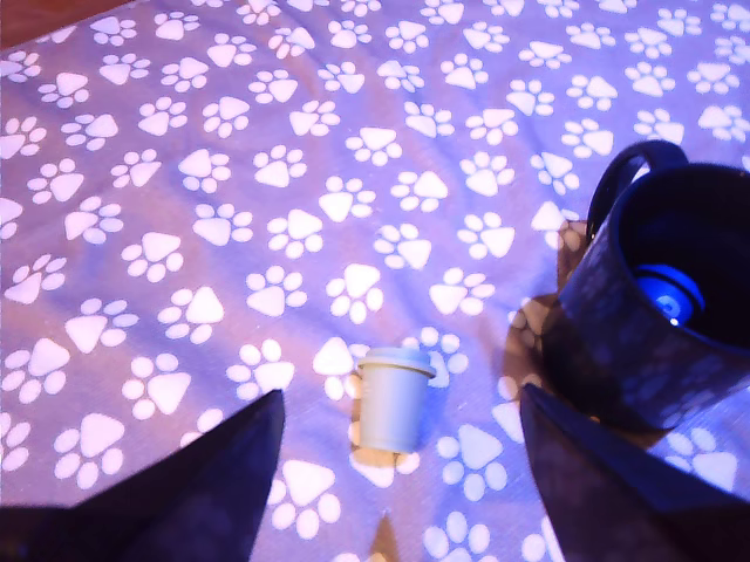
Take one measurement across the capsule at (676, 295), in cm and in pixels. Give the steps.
True size ≈ 2.8 cm
Edges: (650, 265), (693, 314)
Apparent size = √((693 - 650)² + (314 - 265)²) = 65 px
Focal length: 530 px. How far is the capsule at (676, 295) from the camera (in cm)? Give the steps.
Depth = focal length · true size / apparent size = 530 · 2.8 / 65 = 22.8 cm
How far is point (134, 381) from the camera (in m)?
0.259
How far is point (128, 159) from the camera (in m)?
0.326
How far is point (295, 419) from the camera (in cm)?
25.1
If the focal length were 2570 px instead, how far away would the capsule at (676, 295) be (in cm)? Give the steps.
Depth = focal length · true size / apparent size = 2570 · 2.8 / 65 = 110.7 cm
